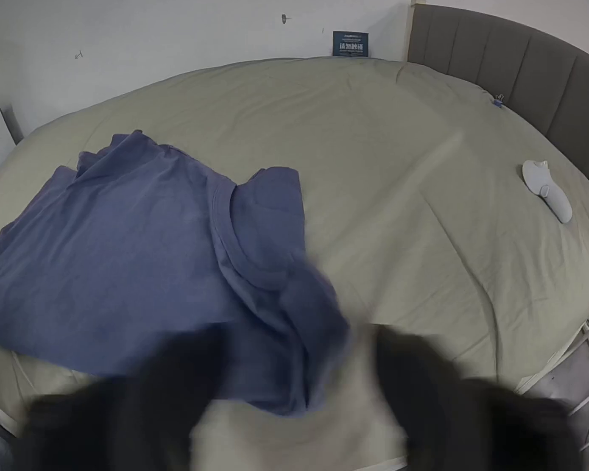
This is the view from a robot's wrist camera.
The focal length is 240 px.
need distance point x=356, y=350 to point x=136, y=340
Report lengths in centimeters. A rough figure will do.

approx. 18 centimeters

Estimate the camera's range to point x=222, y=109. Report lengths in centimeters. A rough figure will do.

approx. 44 centimeters

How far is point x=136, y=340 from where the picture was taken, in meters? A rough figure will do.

approx. 0.16 meters

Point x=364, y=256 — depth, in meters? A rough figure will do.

approx. 0.22 meters

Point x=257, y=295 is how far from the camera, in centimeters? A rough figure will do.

approx. 18 centimeters

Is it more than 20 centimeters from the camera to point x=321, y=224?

yes

